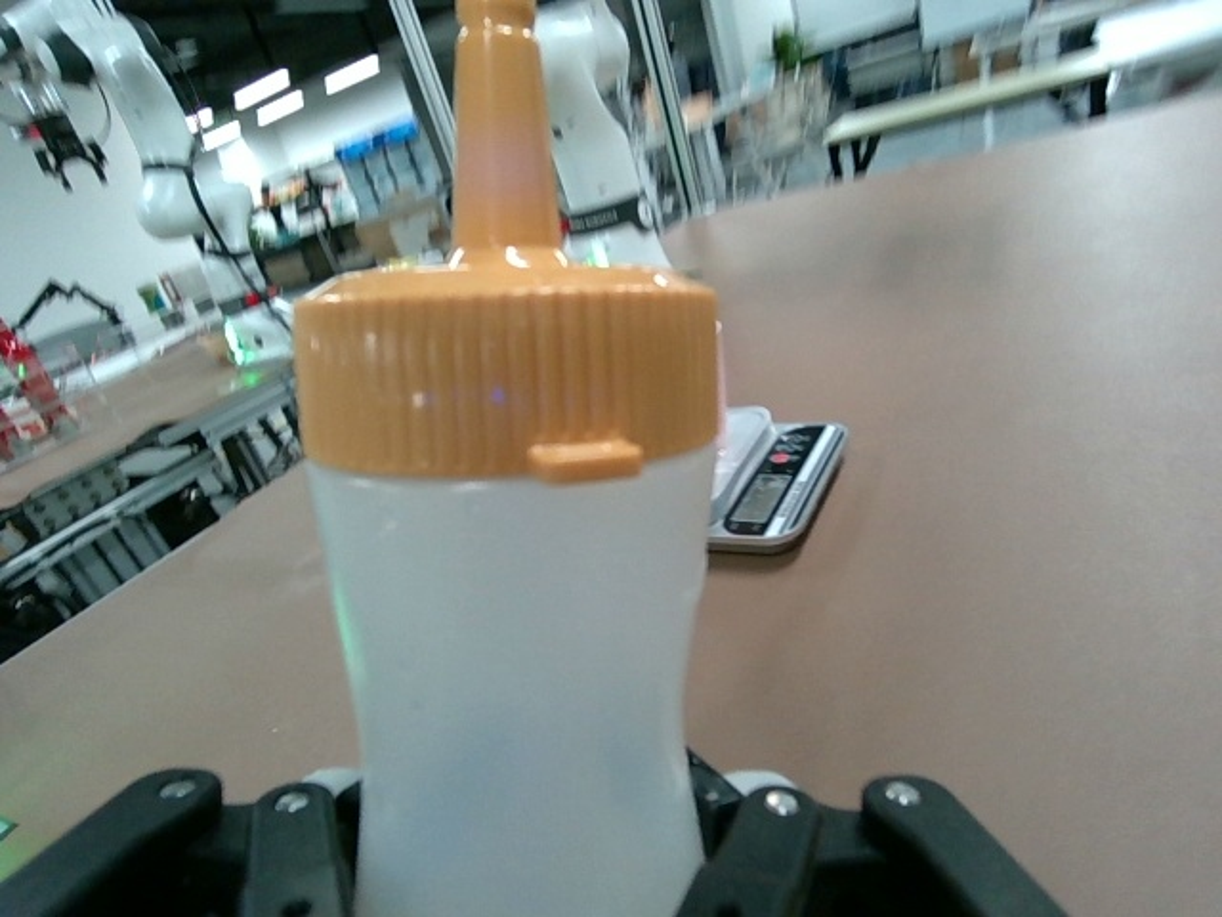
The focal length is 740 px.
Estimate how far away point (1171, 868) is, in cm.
23.4
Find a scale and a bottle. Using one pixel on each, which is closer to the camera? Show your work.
Scale: at (774, 472), depth ≈ 49.1 cm
Bottle: at (510, 400), depth ≈ 7.6 cm
Comparison: 7.6 < 49.1
Closer to the camera: bottle
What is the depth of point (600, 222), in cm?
108.8
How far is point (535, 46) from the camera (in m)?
0.092
